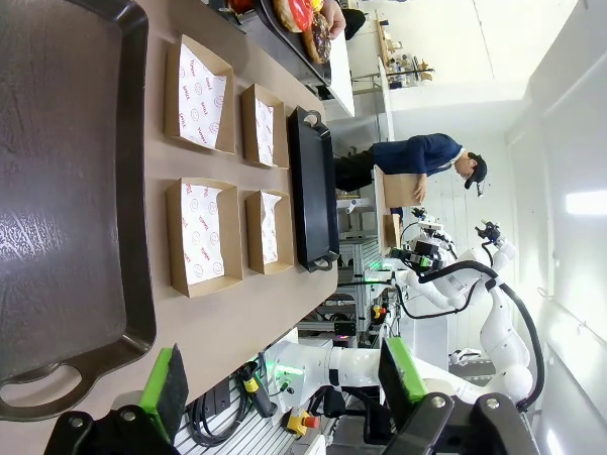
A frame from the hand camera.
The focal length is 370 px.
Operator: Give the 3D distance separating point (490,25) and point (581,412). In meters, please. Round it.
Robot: 4.32m.
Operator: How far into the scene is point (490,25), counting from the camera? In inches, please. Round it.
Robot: 145in.
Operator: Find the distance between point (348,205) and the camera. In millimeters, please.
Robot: 2776mm.
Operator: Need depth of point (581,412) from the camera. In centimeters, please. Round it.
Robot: 207cm.
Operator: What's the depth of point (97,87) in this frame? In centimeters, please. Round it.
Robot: 32cm.
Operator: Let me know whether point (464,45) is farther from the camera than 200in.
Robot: No.
